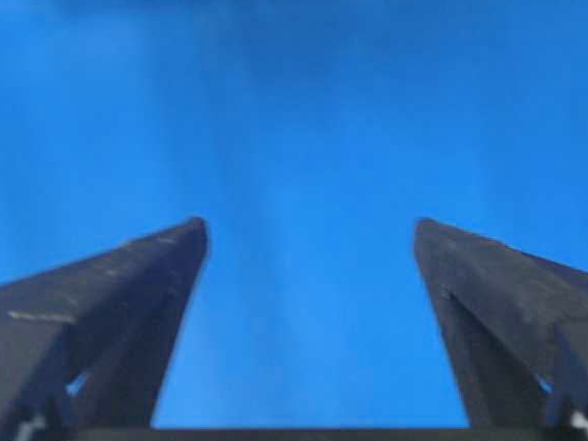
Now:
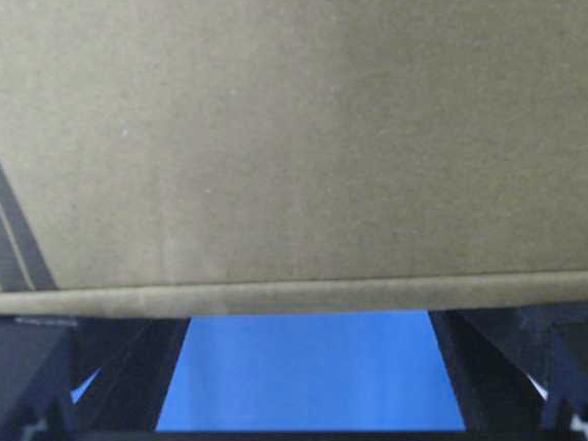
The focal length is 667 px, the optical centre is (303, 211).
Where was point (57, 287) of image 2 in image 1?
out of view
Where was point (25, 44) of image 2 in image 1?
out of view
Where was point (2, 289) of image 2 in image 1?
out of view
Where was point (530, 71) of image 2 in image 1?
out of view
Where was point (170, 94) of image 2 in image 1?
out of view
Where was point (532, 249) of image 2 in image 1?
out of view
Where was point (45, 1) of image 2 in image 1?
out of view
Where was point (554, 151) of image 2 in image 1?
out of view
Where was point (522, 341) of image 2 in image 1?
on the gripper
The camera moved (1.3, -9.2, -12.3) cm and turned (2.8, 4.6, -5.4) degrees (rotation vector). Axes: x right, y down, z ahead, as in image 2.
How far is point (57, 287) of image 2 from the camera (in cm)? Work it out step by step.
Same point in image 1: out of view, so can't triangulate
Depth ≈ 9.7 cm
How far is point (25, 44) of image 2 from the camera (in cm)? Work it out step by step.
Same point in image 1: out of view, so can't triangulate
Depth ≈ 8.1 cm
